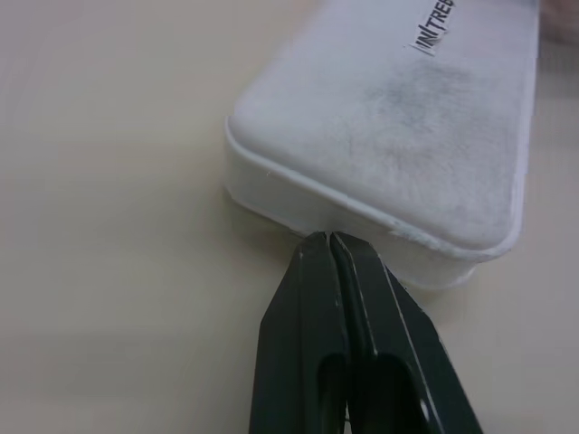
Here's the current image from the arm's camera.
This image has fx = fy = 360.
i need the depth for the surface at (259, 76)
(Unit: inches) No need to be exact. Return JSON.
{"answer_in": 4}
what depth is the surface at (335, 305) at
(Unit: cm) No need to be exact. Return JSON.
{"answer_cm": 6}
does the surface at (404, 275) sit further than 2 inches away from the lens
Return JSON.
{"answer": true}
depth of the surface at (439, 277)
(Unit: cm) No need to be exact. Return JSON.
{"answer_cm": 9}
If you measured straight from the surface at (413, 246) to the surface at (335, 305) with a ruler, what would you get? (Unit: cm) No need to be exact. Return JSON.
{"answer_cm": 4}
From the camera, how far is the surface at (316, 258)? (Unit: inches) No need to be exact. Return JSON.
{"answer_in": 3}
